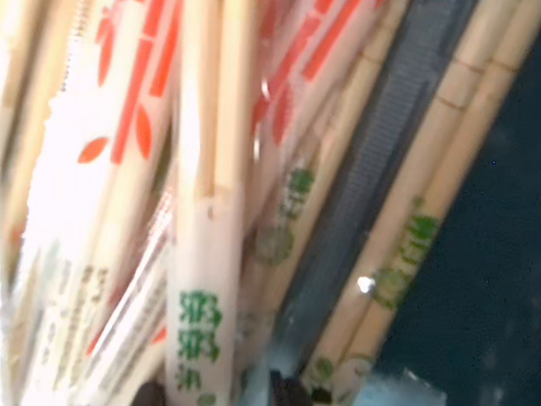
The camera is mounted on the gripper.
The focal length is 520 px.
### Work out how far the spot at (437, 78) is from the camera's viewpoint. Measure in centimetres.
I'd estimate 8.7 centimetres.

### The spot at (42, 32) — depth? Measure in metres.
Approximately 0.083 metres.

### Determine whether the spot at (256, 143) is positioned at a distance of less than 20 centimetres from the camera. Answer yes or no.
yes

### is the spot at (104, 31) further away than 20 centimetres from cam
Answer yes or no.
no

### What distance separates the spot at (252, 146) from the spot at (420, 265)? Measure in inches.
Close to 1.5 inches.

